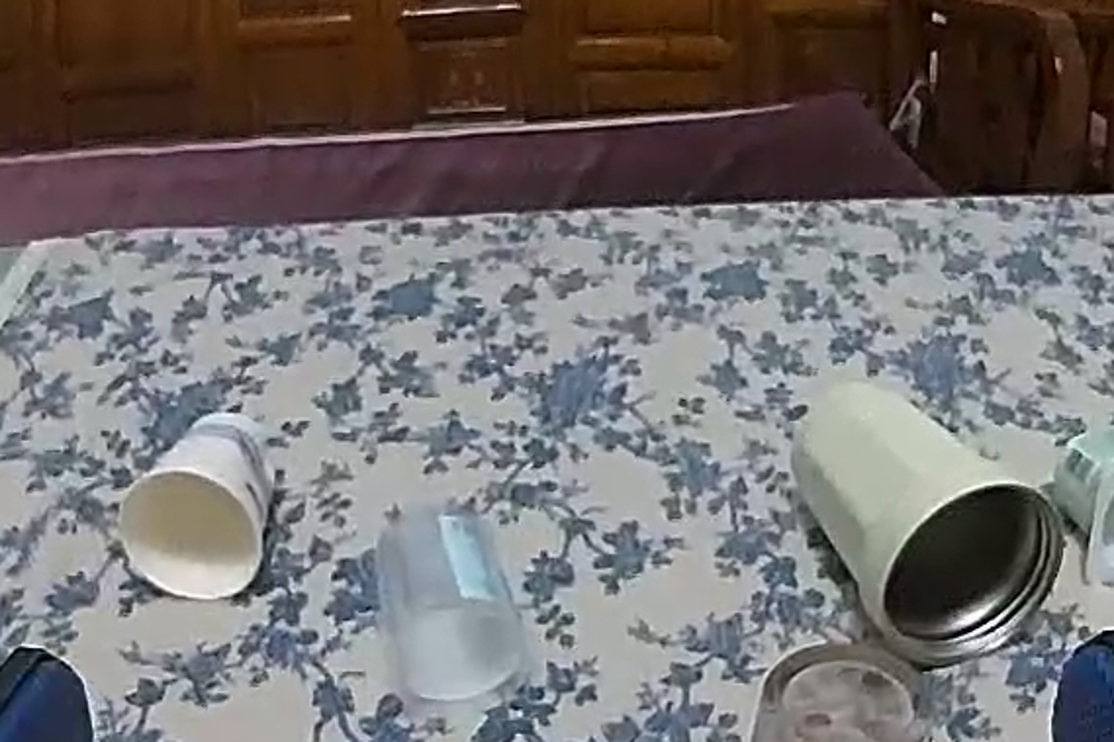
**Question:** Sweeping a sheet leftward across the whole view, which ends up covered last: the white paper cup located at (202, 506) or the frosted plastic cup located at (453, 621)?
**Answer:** the white paper cup

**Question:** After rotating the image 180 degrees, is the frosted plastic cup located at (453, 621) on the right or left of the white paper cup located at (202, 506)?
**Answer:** left

